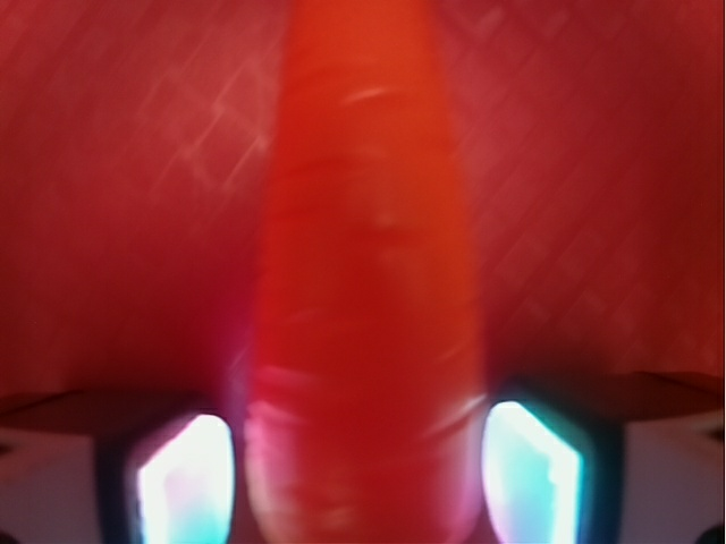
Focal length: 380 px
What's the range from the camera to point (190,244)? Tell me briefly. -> Measured from the camera, point (190,244) is 3.2 in away.
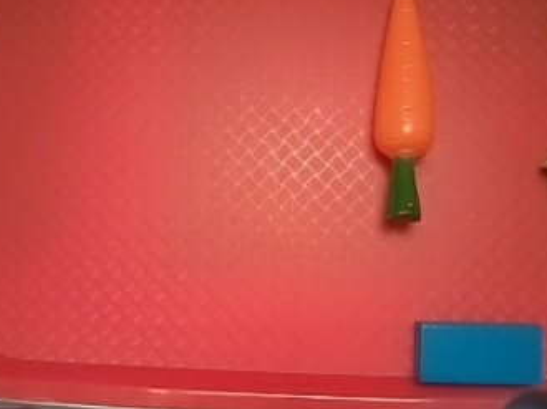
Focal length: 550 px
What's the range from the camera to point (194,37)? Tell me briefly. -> Measured from the camera, point (194,37) is 12.1 in away.
